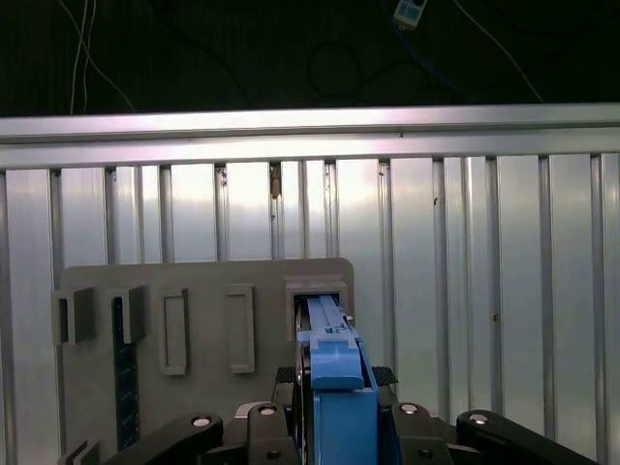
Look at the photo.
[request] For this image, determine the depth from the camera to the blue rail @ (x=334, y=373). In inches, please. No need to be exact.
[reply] 5 inches
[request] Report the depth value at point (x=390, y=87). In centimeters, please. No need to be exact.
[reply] 110 centimeters
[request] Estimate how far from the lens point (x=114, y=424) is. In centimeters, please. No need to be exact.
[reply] 24 centimeters
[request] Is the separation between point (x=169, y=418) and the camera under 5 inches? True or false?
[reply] False
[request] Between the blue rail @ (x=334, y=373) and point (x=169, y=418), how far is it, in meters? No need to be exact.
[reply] 0.20 meters
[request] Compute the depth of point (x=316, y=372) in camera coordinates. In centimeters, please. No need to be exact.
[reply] 13 centimeters
